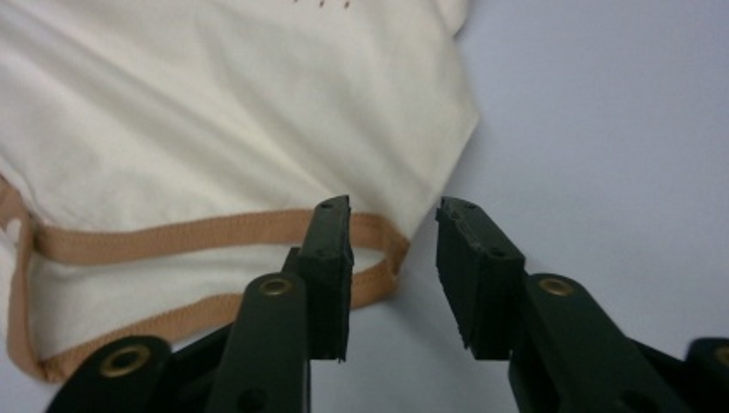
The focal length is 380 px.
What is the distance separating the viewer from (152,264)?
0.136m

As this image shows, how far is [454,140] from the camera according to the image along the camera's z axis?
0.501 ft

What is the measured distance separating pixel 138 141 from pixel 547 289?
0.168 m

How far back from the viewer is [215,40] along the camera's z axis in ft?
0.585

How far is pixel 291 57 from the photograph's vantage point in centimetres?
16.8

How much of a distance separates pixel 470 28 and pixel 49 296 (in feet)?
0.664

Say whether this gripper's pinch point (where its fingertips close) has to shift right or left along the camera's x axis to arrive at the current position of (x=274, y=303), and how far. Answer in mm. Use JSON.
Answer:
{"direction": "left", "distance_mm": 24}

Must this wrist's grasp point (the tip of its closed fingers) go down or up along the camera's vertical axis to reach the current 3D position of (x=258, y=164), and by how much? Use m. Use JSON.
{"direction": "up", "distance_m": 0.023}

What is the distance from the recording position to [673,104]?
0.513 ft

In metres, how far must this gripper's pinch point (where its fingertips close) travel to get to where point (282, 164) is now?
0.061

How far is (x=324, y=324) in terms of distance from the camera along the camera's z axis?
0.074 m

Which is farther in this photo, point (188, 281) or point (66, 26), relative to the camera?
point (66, 26)

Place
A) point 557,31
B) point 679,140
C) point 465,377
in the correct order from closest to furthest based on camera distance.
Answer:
point 465,377 < point 679,140 < point 557,31

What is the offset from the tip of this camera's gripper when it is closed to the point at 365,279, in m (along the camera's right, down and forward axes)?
(-0.008, 0.020, 0.025)

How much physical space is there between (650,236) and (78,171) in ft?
0.751

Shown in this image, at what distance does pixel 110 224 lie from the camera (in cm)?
14.2

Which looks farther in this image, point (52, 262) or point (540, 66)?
point (540, 66)

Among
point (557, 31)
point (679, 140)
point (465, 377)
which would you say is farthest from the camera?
point (557, 31)

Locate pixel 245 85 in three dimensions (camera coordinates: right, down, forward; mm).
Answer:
(-53, -54, 167)

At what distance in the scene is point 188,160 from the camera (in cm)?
15.7

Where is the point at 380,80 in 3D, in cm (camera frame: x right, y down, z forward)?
(0.7, -5.5, 16.3)

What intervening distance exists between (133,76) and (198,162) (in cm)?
6.1

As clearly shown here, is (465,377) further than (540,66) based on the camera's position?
No

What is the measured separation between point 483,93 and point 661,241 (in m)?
0.088

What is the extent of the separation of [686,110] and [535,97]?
6.1 cm

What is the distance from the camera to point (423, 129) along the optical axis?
0.494 ft

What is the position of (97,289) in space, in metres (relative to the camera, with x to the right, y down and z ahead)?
(-0.094, 0.029, 0.130)
